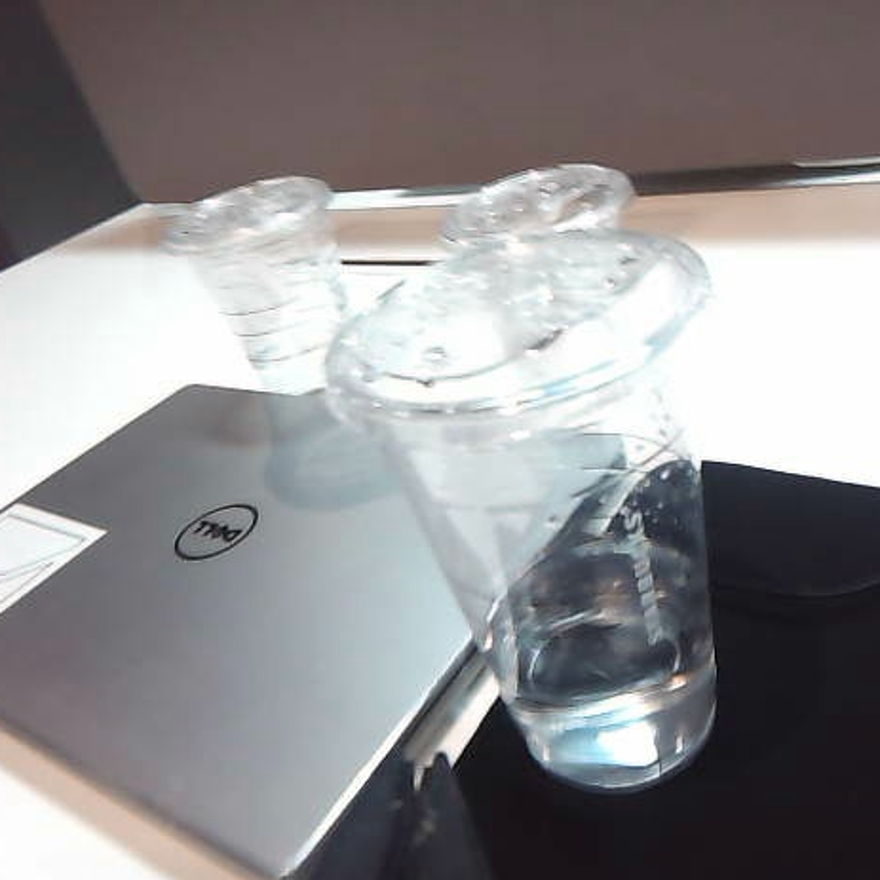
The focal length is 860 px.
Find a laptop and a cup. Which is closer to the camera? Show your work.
Laptop: pixel (211, 612), depth ≈ 35.9 cm
Cup: pixel (502, 371), depth ≈ 18.2 cm
Depths: 18.2 < 35.9
Closer: cup
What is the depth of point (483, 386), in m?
0.18
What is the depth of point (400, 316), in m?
0.22
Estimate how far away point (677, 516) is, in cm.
22.2
